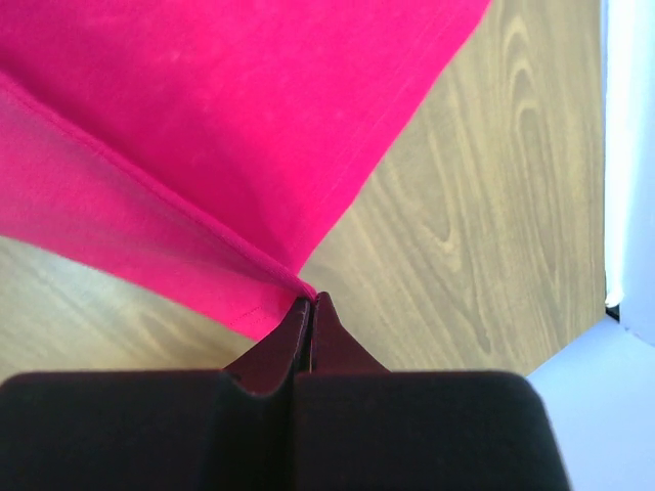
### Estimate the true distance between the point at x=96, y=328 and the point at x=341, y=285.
129 mm.

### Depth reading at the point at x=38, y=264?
168 mm.

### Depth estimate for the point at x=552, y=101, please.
243 mm.

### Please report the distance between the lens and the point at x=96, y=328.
191 mm.

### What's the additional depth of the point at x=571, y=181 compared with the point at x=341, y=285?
44 mm.

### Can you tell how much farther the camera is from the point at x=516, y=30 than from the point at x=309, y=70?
35 mm.

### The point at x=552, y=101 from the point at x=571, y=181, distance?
69 mm.

